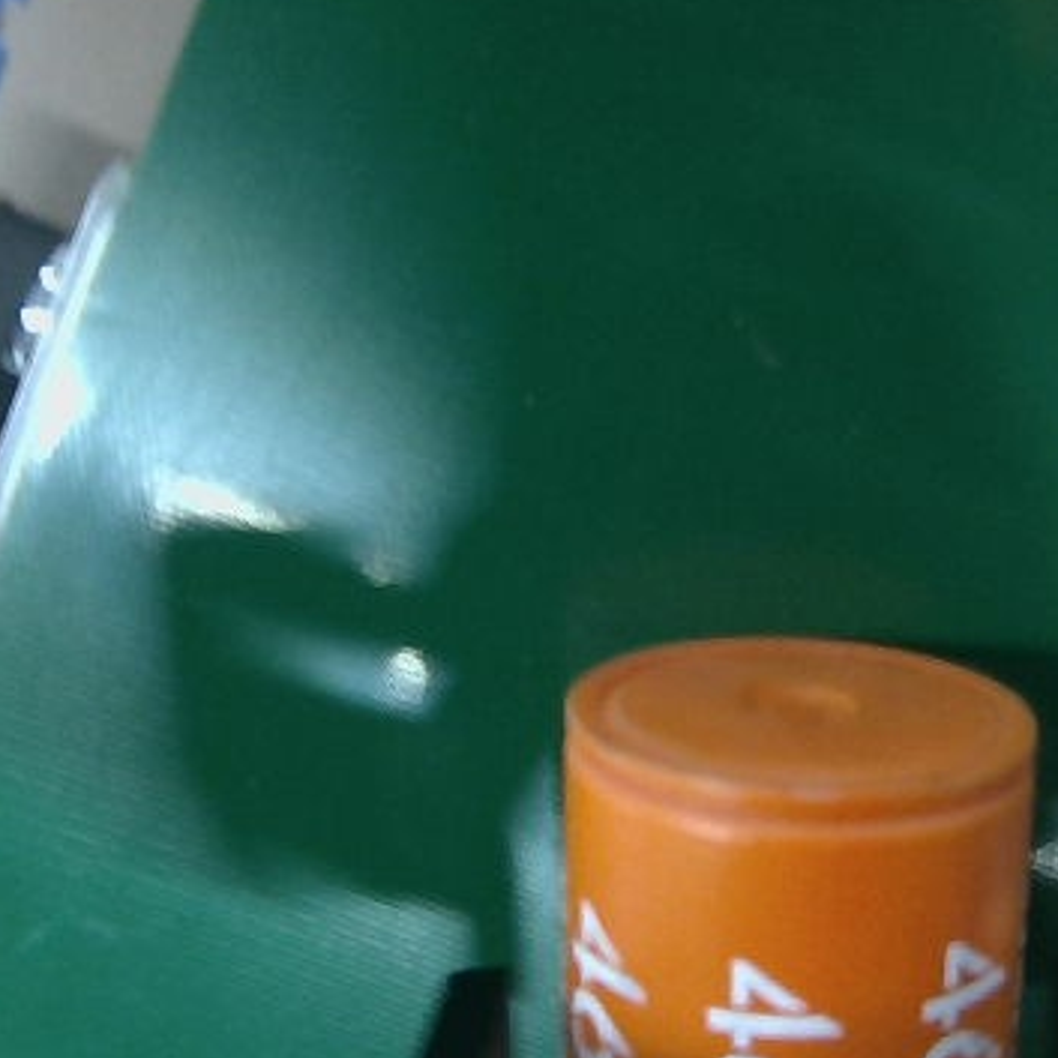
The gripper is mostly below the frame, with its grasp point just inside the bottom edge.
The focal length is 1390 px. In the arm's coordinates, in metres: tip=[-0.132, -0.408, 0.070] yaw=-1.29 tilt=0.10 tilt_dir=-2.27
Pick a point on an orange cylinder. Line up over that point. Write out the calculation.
Orange cylinder: at (798, 813)
Where the gripper would land: (778, 1034)
Offset right in the picture ≈ -0.003 m
Offset up in the picture ≈ 0.041 m
Picture right, in the arm's axes = (cos(yaw), sin(yaw)) = (cos(-1.29), sin(-1.29)) = (0.277, -0.961)
Picture up, in the arm's axes = (-sin(yaw), cos(yaw)) = (0.961, 0.277)
Move = offset right × picture right + offset up × picture up = -0.003 × (0.277, -0.961) + 0.041 × (0.961, 0.277) = (0.039, 0.014) m
Goal = tip + move = (-0.132, -0.408) + (0.039, 0.014) = (-0.093, -0.394) m
Length of the move = √(0.039² + 0.014²) = 0.041 m
Already lined up (within 0.02 m)? 0.041 ≥ 0.02, so no
